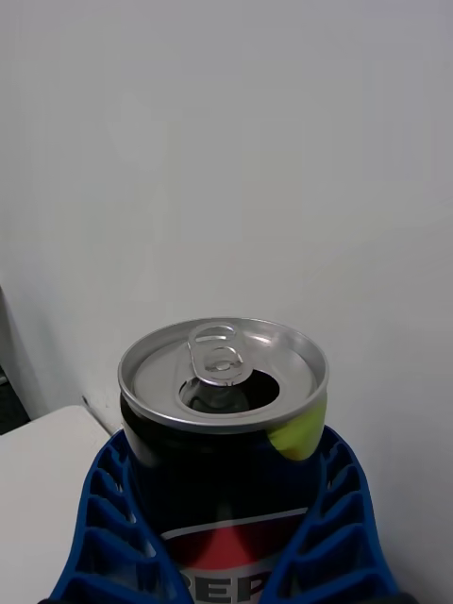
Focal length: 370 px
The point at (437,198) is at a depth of 15 cm.
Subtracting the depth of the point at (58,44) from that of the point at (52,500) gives 16 cm.
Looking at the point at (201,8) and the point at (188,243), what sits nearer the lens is the point at (201,8).
